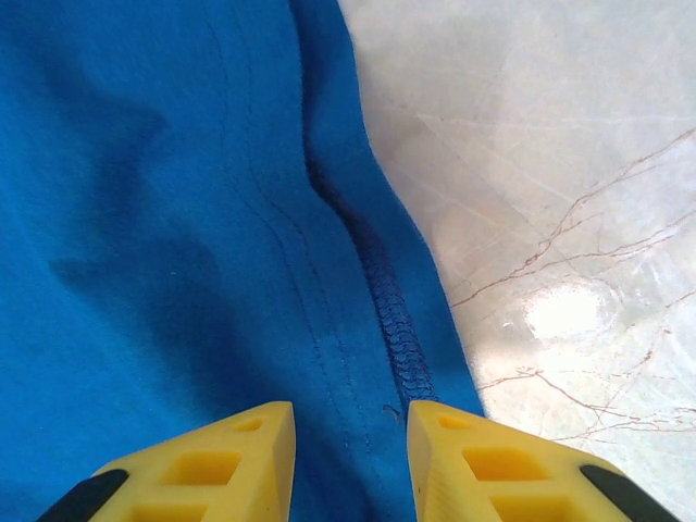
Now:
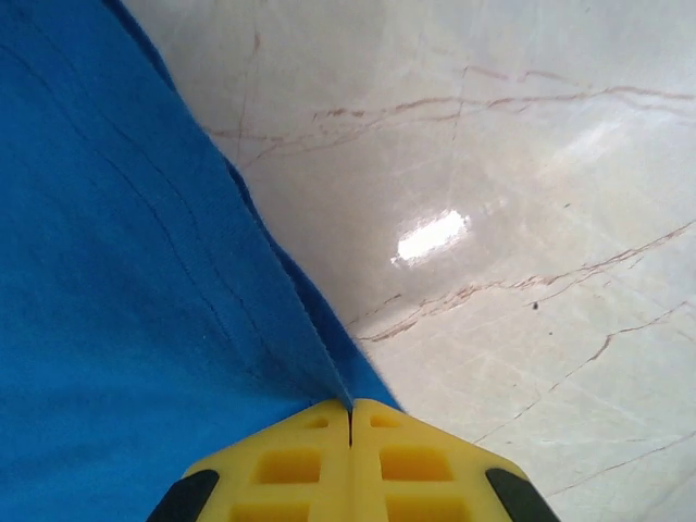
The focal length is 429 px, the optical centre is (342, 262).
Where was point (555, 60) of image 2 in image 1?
out of view
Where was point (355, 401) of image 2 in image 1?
on the gripper
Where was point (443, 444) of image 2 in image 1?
on the gripper
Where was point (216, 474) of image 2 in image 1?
on the gripper
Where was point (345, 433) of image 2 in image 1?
on the gripper
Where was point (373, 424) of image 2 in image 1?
on the gripper
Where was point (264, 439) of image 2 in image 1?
on the gripper
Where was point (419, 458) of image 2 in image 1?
on the gripper
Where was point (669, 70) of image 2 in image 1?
out of view
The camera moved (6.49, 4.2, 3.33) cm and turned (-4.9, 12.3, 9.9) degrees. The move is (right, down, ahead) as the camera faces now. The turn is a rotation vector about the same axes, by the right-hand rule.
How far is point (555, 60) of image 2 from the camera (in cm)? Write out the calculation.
In image 1: out of view, so can't triangulate
Estimated depth: about 8.3 cm
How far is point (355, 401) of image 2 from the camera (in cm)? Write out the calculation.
In image 1: it moves with the camera, so can't triangulate
Estimated depth: about 8.8 cm
